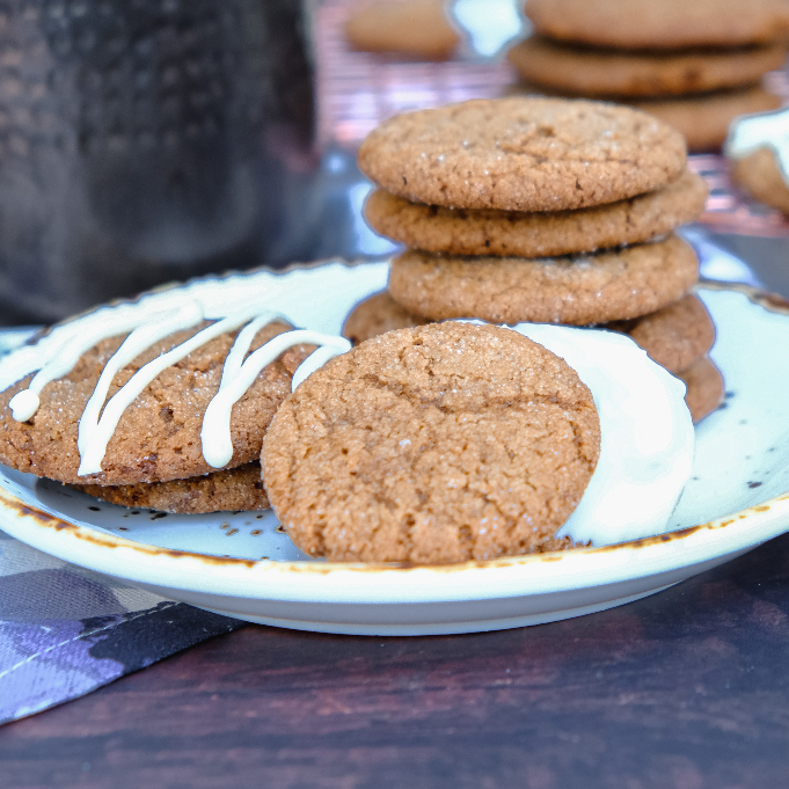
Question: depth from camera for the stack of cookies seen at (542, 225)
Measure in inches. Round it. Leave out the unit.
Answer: 13

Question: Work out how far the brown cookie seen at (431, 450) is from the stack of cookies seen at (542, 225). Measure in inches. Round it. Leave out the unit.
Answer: 3

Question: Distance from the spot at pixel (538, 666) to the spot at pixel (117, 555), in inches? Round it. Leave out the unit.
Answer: 3

